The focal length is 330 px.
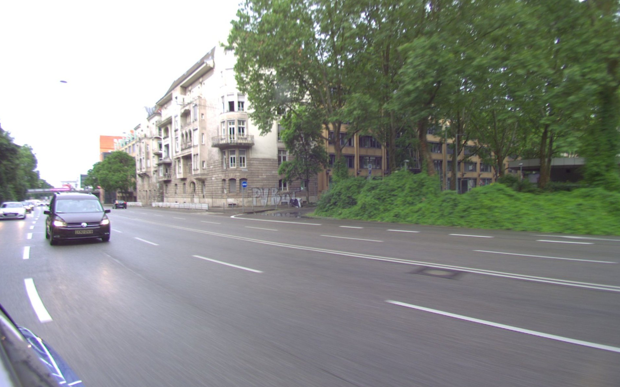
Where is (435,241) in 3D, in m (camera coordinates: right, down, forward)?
(4.44, 1.66, 11.63)

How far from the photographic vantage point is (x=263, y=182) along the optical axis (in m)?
41.6

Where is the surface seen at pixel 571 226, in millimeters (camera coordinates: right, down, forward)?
(11241, 1382, 14160)

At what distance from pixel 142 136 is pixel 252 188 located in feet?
155

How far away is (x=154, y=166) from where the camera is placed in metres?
66.4

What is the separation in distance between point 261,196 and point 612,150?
108 feet

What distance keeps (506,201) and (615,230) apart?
4150 millimetres

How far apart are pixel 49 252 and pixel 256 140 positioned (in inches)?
1282

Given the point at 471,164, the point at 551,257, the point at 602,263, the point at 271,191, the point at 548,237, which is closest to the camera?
the point at 602,263

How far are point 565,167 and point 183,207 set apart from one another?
168 feet

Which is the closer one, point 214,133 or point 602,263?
point 602,263

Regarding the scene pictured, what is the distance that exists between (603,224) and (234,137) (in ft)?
114

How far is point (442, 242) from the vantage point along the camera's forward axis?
445 inches

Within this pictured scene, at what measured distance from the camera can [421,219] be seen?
62.5 feet

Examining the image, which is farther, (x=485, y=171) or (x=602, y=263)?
(x=485, y=171)

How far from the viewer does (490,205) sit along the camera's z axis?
1684 cm

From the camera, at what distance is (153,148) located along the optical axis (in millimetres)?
66008

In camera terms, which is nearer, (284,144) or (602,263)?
(602,263)

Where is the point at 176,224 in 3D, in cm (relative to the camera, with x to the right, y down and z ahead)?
(-870, 199, 2114)

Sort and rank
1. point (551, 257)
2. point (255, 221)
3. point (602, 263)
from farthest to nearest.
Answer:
1. point (255, 221)
2. point (551, 257)
3. point (602, 263)

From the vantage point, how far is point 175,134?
51572 millimetres

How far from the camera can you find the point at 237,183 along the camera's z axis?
39.9m

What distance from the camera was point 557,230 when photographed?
47.3 feet
